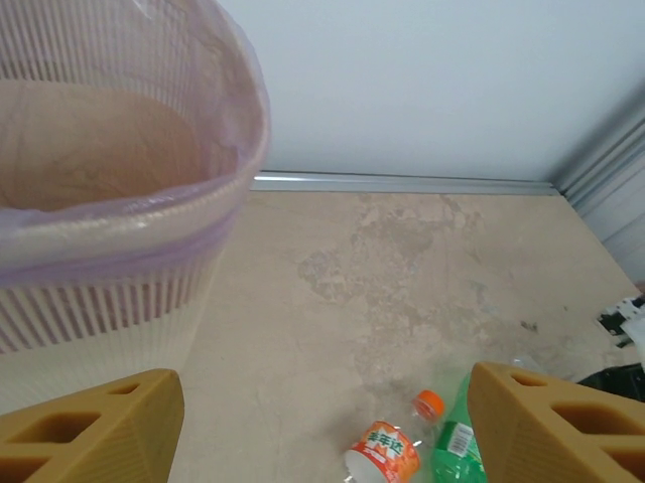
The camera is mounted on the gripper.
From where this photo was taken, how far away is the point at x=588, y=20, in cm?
Roughly 61.6 cm from the viewpoint.

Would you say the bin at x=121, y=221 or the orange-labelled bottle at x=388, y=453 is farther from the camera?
It's the orange-labelled bottle.

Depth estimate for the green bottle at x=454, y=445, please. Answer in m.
Looks like 0.388 m.

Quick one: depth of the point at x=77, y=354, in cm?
18.5 cm or so.

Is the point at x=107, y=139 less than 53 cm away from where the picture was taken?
Yep

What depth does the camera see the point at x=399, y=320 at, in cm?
Depth: 52.0 cm.

